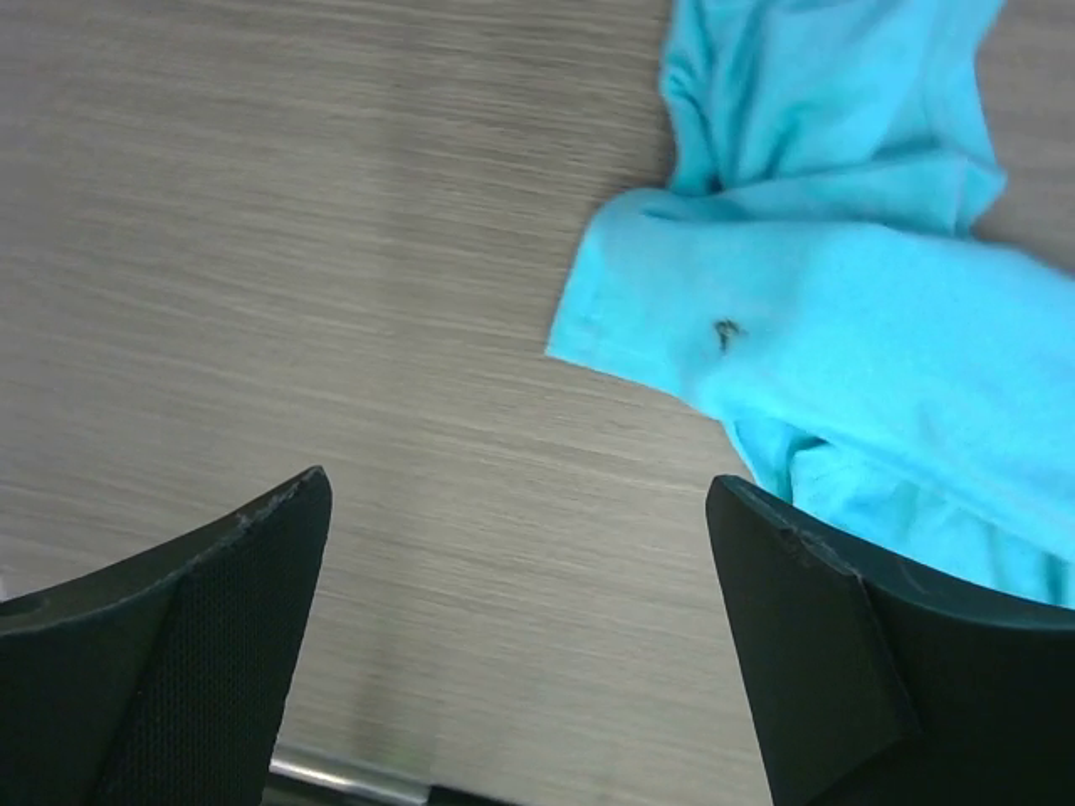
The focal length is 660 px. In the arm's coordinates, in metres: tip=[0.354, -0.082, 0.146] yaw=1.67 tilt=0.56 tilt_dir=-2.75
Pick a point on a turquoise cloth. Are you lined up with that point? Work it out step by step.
Turquoise cloth: at (803, 289)
Spot straight below the gripper: (584, 345)
Error right in the picture: about 0.077 m
Error up in the picture: about 0.030 m
Picture right, in the arm's axes = (cos(yaw), sin(yaw)) = (cos(1.67), sin(1.67)) = (-0.099, 0.995)
Picture up, in the arm's axes = (-sin(yaw), cos(yaw)) = (-0.995, -0.099)
Move = error right * picture right + error up * picture up = 0.077 * (-0.099, 0.995) + 0.030 * (-0.995, -0.099) = (-0.037, 0.074) m
New position = tip + move = (0.354, -0.082) + (-0.037, 0.074) = (0.317, -0.008) m
Length of the move = sqrt((-0.037)^2 + 0.074^2) = 0.083 m
Lined up (within 0.02 m)? 0.083 >= 0.02, so no
